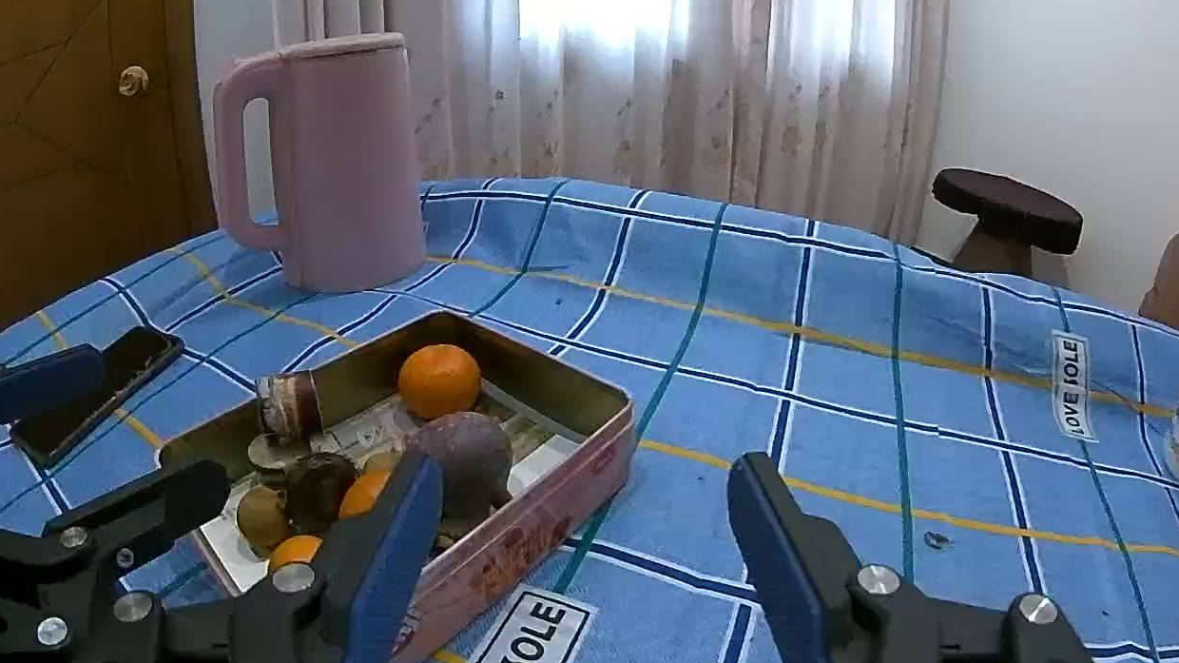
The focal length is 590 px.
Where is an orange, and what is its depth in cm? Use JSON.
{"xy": [439, 379], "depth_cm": 31.3}
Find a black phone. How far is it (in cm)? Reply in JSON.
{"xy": [144, 348], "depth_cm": 36.3}
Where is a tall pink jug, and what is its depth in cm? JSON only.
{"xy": [338, 95], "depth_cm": 41.3}
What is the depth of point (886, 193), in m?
2.07
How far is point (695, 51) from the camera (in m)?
1.35
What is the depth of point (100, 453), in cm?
26.9
